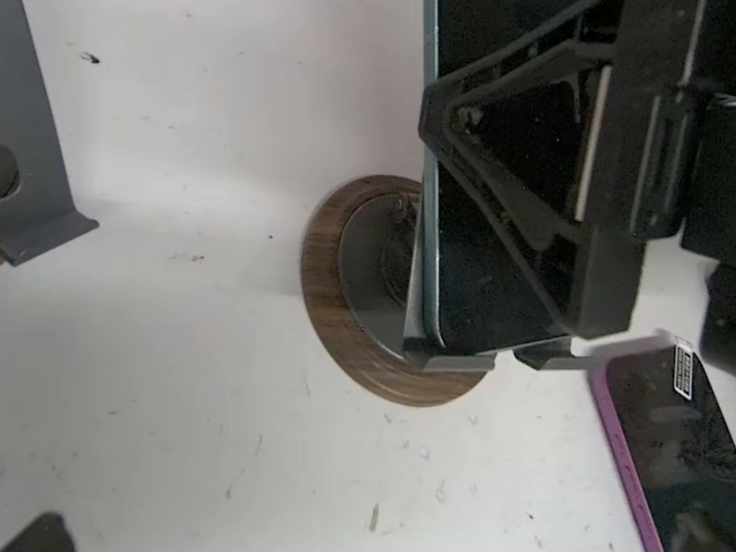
Has point (602, 275) got more than 20 centimeters of space between it and the camera? Format: JSON -> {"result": false}
Let me know whether point (189, 242) is farther from the camera than 10 centimeters. Format: JSON -> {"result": true}
the depth at point (333, 29), in cm? Format: JSON -> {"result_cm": 31}
Along the viewing direction, how far away is point (427, 464), in cm? Format: JSON -> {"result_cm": 24}
Where along the depth axis is point (108, 59), counting from the camera, in cm? Format: JSON -> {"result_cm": 24}
Now find how far point (200, 387) is from point (333, 29). Give it in cm. Format: JSON -> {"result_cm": 18}
What is the direct line distance between point (427, 464) and point (108, 59), in cm? Format: JSON -> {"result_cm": 19}
